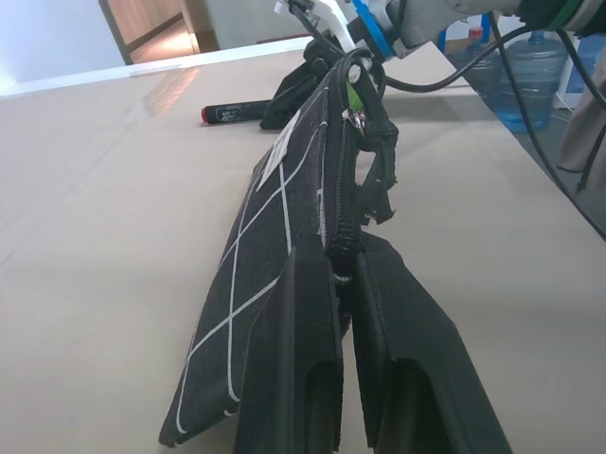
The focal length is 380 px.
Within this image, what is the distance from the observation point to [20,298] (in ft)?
0.874

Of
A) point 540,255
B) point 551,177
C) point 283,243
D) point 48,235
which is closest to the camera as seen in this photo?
point 283,243

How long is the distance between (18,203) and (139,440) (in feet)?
1.076

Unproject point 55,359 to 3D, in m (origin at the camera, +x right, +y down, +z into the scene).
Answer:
(-0.144, 0.076, 0.214)

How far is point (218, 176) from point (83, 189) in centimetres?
14.7

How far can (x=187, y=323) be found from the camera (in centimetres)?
21.4

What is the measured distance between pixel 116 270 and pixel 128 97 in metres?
0.443

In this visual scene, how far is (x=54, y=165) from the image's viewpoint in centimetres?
43.8

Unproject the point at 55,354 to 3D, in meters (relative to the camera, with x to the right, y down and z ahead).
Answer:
(-0.146, 0.074, 0.217)

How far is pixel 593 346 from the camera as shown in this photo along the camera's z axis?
161 mm

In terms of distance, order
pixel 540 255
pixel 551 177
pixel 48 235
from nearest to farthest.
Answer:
pixel 540 255 < pixel 551 177 < pixel 48 235

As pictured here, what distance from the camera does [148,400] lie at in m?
0.180

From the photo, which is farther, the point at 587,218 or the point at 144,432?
the point at 587,218

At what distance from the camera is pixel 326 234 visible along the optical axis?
9.2cm

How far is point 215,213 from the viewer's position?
301 millimetres

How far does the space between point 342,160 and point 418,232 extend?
0.464ft

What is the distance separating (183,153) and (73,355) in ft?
0.797

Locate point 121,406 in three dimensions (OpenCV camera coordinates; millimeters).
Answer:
(-89, 87, 181)

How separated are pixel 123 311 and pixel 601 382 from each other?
0.817 ft

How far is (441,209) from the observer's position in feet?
0.823

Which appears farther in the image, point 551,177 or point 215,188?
point 215,188

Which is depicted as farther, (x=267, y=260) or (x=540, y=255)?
(x=540, y=255)

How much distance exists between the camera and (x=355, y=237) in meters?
0.085
